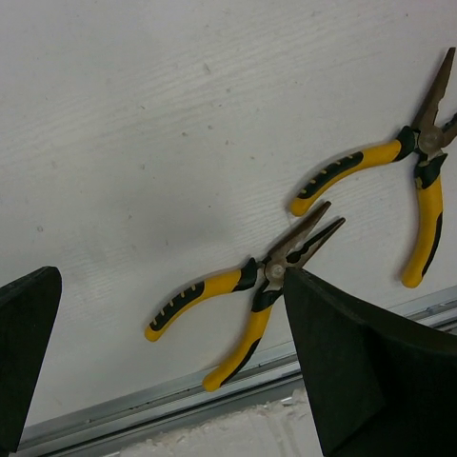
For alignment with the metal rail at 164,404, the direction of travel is left.
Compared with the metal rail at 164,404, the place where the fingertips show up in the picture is higher.
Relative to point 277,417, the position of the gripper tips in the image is higher.
